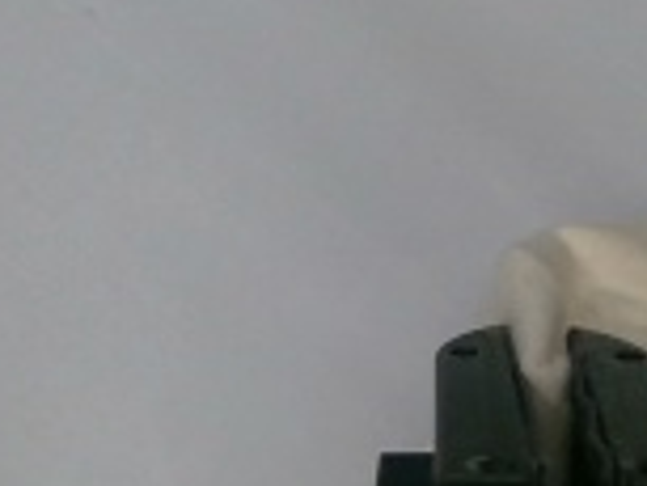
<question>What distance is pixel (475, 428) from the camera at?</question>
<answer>Somewhere near 83 mm.</answer>
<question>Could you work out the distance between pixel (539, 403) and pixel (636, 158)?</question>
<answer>Just about 76 mm.</answer>
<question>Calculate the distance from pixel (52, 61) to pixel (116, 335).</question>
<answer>Somewhere around 60 mm.</answer>
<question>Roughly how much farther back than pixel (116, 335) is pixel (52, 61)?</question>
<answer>Just about 29 mm.</answer>
